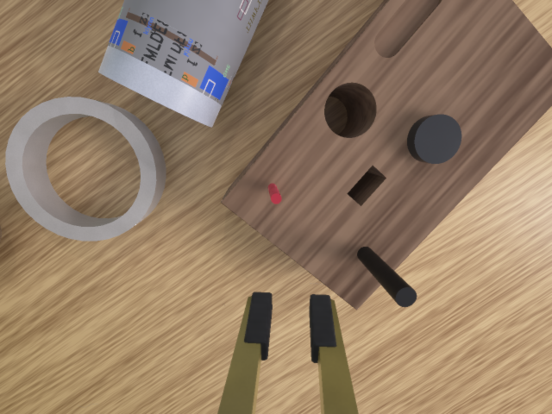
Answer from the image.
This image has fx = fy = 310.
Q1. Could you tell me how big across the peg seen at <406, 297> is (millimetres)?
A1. 10

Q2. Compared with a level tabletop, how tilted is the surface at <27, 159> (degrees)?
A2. 89

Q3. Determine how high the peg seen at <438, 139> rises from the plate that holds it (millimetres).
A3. 9

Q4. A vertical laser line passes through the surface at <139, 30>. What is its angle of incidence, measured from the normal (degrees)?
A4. 19

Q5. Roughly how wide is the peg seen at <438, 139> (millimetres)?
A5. 28

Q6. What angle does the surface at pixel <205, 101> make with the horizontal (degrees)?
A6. 56

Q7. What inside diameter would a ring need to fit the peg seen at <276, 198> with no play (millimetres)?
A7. 5

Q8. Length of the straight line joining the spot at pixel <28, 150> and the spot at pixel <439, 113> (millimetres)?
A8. 262

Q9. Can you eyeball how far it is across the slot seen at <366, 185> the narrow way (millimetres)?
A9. 12

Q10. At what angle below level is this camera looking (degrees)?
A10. 77

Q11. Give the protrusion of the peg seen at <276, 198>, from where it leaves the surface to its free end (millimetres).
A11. 35

